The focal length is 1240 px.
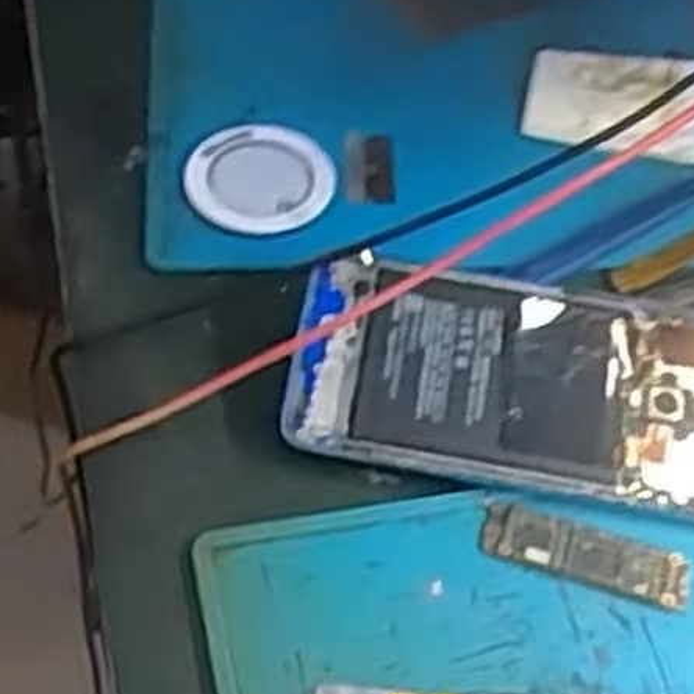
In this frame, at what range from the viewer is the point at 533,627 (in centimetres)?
37.4

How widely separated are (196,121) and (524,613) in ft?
0.78

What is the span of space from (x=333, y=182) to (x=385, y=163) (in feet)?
0.08

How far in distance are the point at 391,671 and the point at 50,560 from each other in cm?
94.6

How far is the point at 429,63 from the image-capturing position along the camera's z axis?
1.789 feet

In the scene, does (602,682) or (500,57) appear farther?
(500,57)

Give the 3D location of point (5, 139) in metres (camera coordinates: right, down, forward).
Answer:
(-0.352, -0.214, 1.268)

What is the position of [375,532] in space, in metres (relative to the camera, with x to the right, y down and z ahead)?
(0.009, 0.059, 0.391)

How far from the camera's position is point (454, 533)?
39.1cm

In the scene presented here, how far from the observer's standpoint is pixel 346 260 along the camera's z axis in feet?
1.39

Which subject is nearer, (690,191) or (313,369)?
(313,369)

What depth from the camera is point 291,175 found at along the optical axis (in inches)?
18.93

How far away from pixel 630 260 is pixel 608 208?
0.03 m

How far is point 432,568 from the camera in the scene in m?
0.38

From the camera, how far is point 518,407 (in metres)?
0.41

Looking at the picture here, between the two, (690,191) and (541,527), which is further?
(690,191)

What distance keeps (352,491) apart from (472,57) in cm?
22.3

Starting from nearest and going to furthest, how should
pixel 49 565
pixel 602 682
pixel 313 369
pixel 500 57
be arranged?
pixel 602 682 < pixel 313 369 < pixel 500 57 < pixel 49 565

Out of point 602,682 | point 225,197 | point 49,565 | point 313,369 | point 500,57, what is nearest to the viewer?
point 602,682

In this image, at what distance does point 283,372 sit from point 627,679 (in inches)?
5.61

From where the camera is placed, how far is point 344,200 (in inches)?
18.83

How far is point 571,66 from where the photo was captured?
0.52 m

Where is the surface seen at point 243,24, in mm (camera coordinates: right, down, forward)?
(-46, -142, 548)
